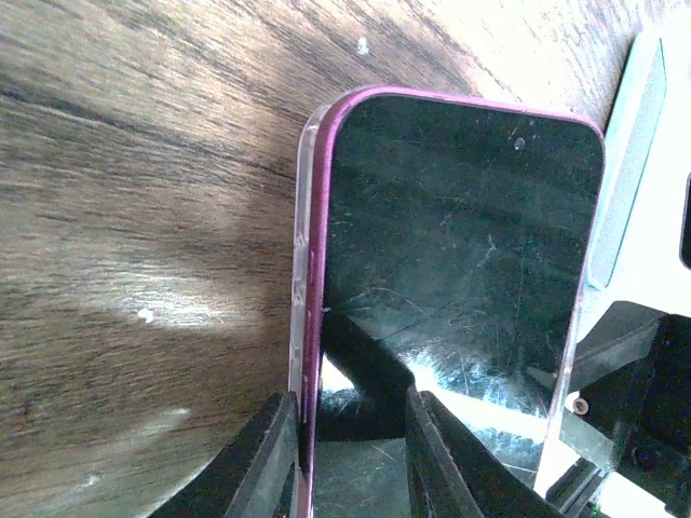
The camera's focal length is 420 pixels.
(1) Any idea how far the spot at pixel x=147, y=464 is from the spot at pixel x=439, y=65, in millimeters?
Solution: 119 millimeters
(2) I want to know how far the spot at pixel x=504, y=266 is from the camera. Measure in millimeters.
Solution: 101 millimeters
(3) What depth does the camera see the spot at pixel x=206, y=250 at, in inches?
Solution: 3.1 inches
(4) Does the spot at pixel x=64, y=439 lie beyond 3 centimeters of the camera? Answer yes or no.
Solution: yes
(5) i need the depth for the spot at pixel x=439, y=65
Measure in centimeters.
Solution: 11.7 centimeters
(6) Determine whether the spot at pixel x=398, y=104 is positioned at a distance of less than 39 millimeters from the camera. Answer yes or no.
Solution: no
